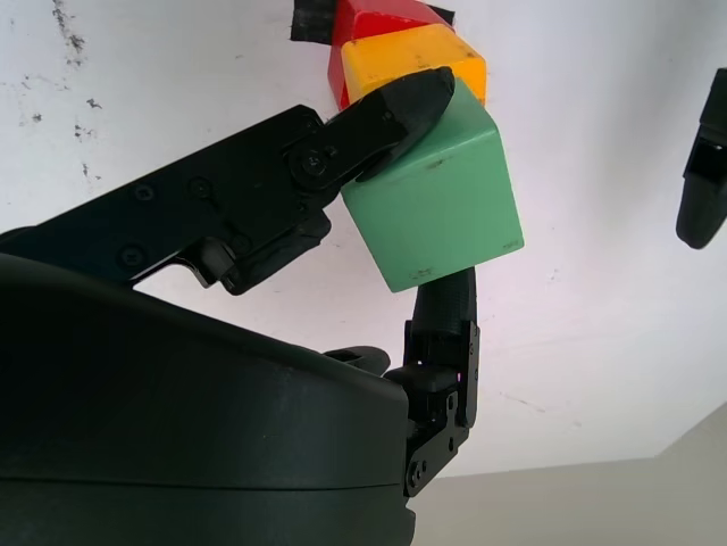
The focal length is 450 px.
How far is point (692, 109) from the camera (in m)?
0.306
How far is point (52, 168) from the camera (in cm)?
25.4
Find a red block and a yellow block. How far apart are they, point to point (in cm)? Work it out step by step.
Red block: pixel (359, 17), depth ≈ 18.5 cm
Yellow block: pixel (377, 59), depth ≈ 17.0 cm
Offset across the image ≈ 2.6 cm
Depth offset = 18.5 - 17.0 = 1.5 cm
Total distance = sqrt(offset across the image^2 + depth offset^2) = sqrt(2.6^2 + 1.5^2) = 3.0 cm
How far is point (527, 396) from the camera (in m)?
0.551
